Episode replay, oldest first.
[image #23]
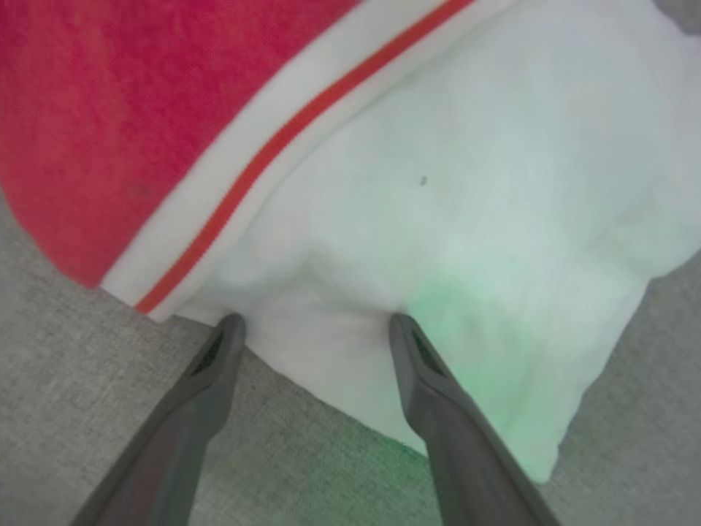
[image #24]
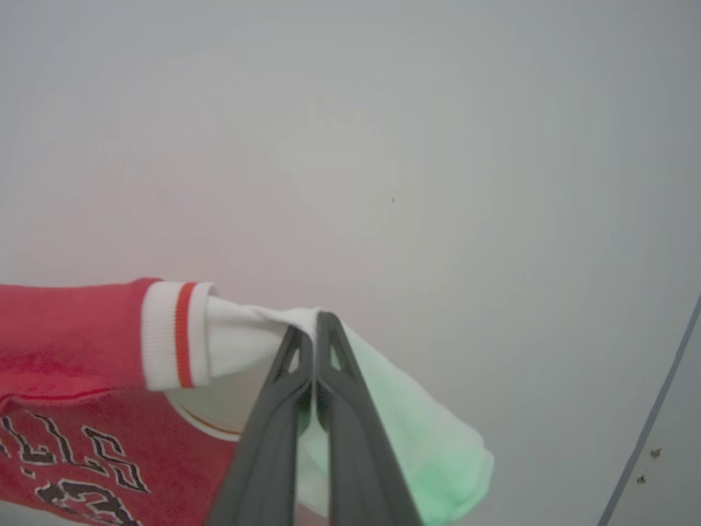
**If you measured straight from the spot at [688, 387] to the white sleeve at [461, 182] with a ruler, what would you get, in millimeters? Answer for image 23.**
That's roughly 116 millimetres.

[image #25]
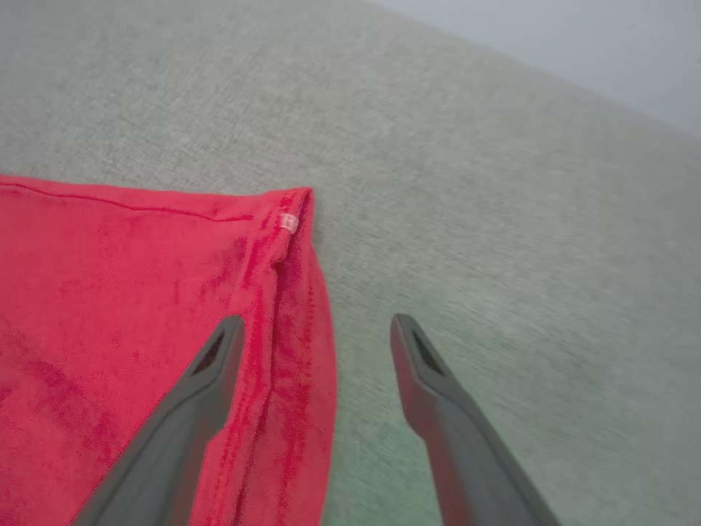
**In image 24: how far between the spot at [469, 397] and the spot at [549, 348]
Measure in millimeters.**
That's roughly 82 millimetres.

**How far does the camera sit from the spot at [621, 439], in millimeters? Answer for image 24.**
Maybe 357 millimetres.

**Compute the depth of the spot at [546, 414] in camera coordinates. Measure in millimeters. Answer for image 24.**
I'd say 333 millimetres.

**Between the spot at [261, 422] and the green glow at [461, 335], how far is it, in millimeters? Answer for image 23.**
The distance is about 62 millimetres.

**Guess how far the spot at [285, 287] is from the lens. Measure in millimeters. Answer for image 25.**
The camera is 165 millimetres from the spot at [285, 287].

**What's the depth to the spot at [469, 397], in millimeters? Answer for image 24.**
Maybe 323 millimetres.

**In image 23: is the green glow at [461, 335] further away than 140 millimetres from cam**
No

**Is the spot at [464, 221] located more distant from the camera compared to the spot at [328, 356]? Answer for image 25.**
Yes

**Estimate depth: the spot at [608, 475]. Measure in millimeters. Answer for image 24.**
That's 361 millimetres.

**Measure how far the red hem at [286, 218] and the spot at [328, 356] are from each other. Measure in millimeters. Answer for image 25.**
About 67 millimetres, straight-line.

